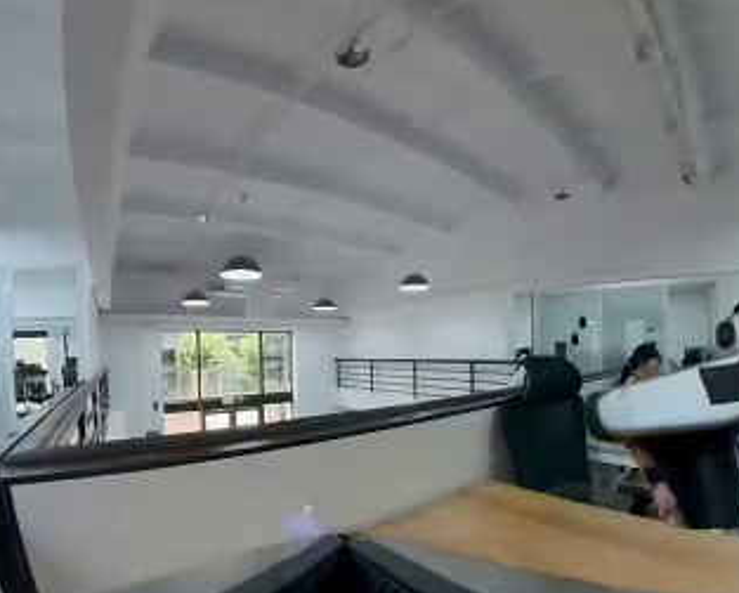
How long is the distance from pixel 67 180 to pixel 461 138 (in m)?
4.67

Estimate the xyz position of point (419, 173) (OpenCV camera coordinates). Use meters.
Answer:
(0.672, -1.681, 4.866)

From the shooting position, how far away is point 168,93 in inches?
117.93

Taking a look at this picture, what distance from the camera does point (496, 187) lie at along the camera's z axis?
5.17 meters

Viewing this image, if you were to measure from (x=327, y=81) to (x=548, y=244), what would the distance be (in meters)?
4.29

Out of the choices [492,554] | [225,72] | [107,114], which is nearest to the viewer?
[492,554]

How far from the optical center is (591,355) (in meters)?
6.41

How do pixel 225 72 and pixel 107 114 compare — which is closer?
pixel 107 114

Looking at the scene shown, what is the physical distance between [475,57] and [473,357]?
195.68 inches

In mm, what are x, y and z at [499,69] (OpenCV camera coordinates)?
(1128, -2018, 2907)

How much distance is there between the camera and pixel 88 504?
0.42 meters

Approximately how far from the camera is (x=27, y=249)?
3.38m

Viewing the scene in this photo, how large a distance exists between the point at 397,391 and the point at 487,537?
613.4 cm

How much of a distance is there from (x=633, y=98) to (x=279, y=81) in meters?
3.41

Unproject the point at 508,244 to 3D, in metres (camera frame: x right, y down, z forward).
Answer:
(2.389, -0.941, 6.063)

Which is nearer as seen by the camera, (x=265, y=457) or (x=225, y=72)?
(x=265, y=457)

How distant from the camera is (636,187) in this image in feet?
15.56

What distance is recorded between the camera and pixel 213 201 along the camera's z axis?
489.9cm

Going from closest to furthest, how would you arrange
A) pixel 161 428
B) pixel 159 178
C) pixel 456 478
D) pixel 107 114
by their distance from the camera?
pixel 456 478 < pixel 107 114 < pixel 159 178 < pixel 161 428

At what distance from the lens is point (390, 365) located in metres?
6.76

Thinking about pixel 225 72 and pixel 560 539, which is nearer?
pixel 560 539

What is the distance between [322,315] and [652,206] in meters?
5.96

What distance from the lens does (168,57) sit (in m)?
2.54
